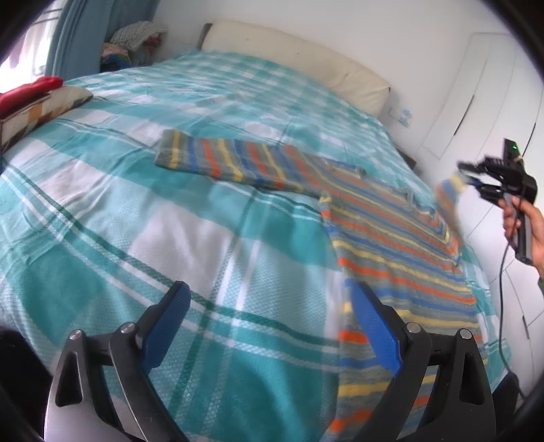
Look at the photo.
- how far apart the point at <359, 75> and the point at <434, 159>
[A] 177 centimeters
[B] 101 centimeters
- [B]
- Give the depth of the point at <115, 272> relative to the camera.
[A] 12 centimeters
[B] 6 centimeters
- [A]
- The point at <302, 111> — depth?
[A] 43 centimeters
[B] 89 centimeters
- [B]
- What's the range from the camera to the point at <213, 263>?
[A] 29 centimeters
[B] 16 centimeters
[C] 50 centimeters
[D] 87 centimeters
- [B]
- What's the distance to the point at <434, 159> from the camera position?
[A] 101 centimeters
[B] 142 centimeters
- [B]
